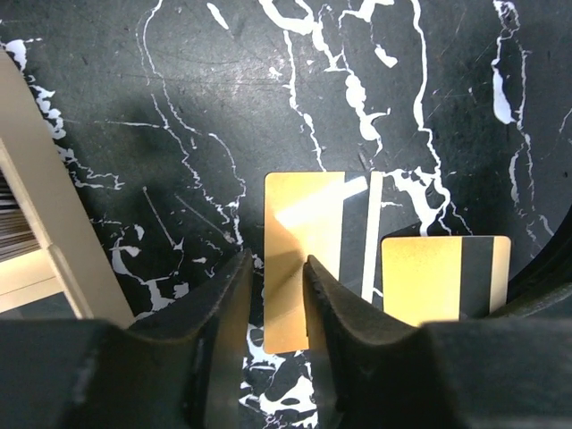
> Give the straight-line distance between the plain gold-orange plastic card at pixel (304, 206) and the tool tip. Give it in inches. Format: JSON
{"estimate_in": 1.1}
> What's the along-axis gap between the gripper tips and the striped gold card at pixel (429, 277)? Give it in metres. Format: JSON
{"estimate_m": 0.005}
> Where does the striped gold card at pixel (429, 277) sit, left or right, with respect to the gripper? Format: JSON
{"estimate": "right"}
